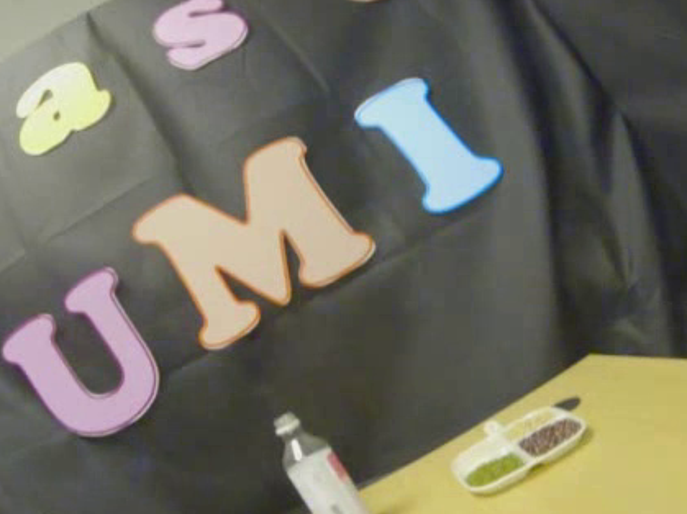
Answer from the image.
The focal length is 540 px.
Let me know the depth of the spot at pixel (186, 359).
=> 939 millimetres
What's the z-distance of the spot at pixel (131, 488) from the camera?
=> 896 millimetres
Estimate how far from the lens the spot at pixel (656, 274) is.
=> 843 millimetres
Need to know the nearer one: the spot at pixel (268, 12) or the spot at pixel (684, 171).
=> the spot at pixel (684, 171)
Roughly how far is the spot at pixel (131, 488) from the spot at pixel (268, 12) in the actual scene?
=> 1194 millimetres
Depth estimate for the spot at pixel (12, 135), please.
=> 1059 millimetres
